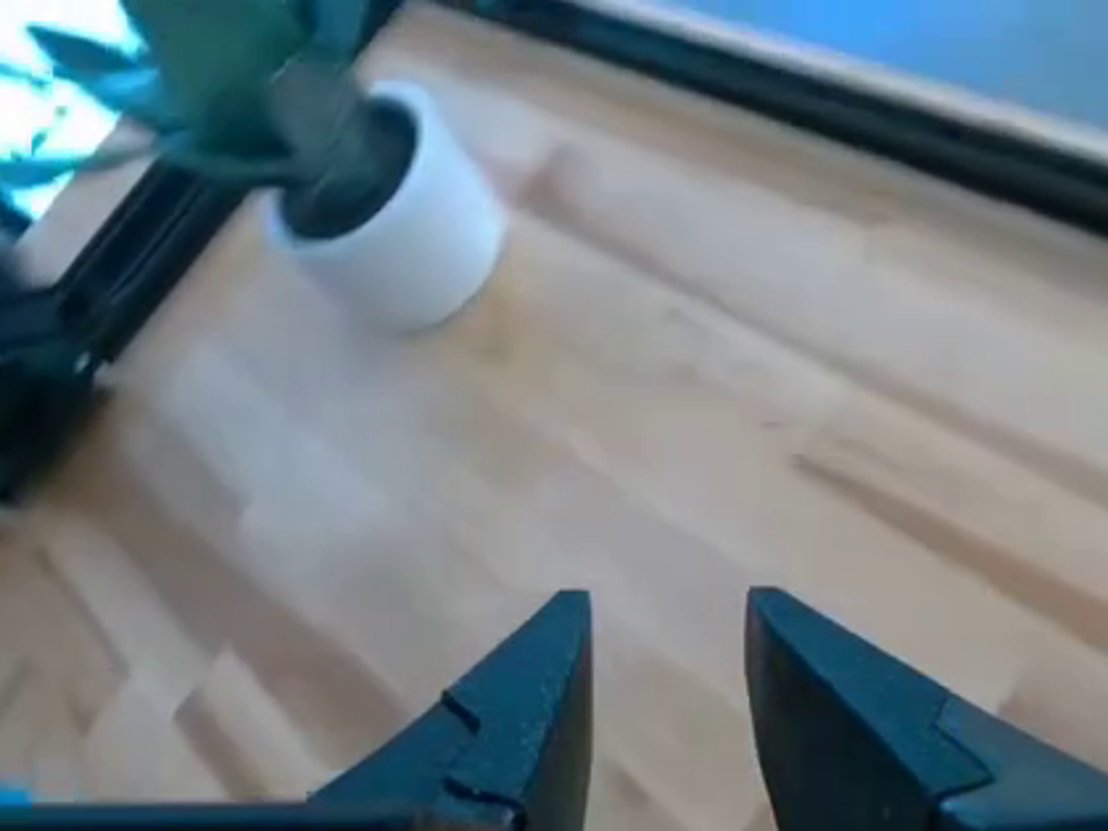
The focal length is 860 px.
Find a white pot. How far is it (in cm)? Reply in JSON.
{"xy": [402, 273], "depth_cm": 41.4}
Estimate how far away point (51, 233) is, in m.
0.614
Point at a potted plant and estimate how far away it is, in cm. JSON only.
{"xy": [249, 101], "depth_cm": 30.7}
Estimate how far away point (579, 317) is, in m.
0.416
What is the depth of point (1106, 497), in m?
0.301
